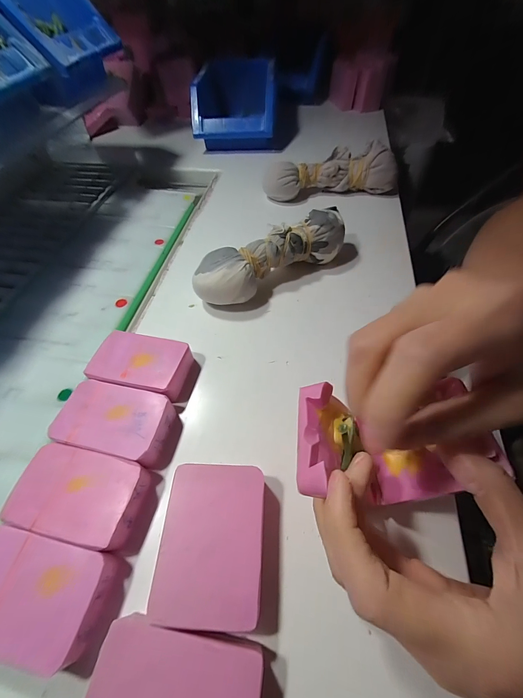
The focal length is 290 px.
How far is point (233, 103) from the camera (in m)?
0.449
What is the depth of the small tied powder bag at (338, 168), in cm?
38.2
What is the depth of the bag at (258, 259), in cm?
28.2
